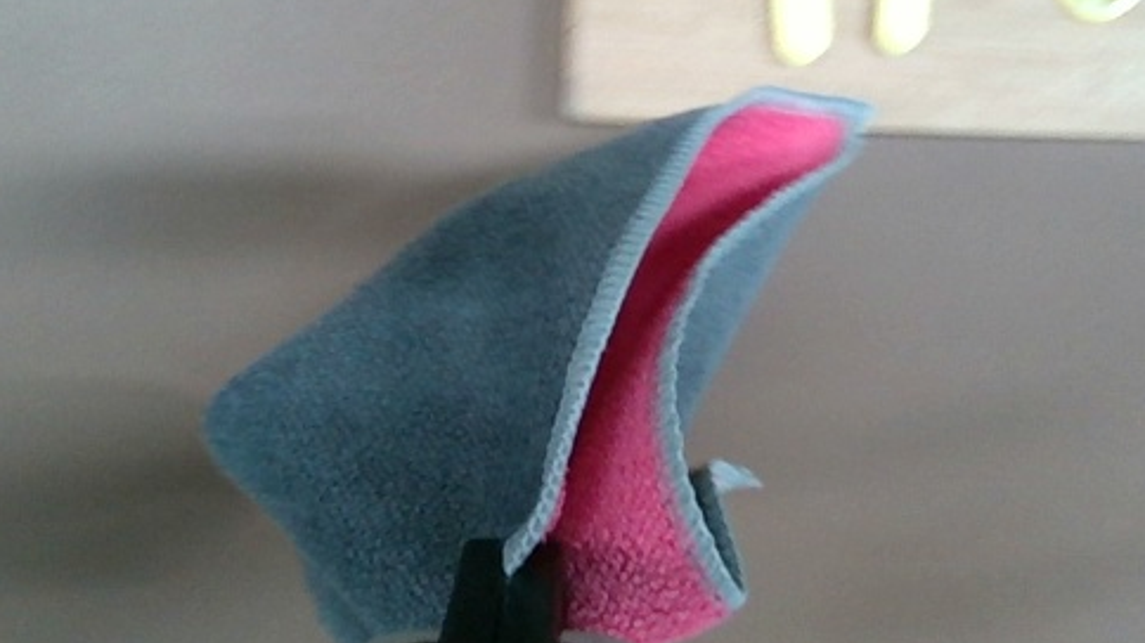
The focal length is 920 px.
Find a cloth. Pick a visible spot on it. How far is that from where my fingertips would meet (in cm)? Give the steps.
Where the fingertips would meet: pixel (510, 595), depth ≈ 16.4 cm
Cloth: pixel (505, 386), depth ≈ 16.6 cm
Ahead = object depth - fingertip depth = 16.6 - 16.4 = 0.2 cm
Right of the fingertips ≈ -0.1 cm
Down from the fingertips ≈ -3.7 cm
Total distance = sqrt(ahead^2 + right^2 + down^2) = sqrt(0.2^2 + (-0.1)^2 + (-3.7)^2) = 3.7 cm
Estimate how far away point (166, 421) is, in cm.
32.1
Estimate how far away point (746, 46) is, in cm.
34.9
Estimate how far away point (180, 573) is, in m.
0.333
